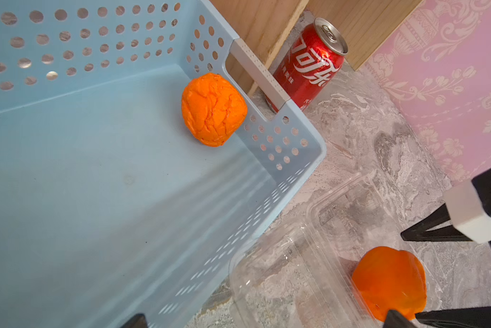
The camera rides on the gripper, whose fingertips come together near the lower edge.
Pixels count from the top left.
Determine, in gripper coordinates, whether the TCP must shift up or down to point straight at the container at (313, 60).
up

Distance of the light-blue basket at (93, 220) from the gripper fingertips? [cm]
~17.2 centimetres

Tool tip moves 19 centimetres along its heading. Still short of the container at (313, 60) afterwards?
yes

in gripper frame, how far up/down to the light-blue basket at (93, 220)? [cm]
2.1 centimetres down

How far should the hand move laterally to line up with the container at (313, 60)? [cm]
5.6 centimetres right

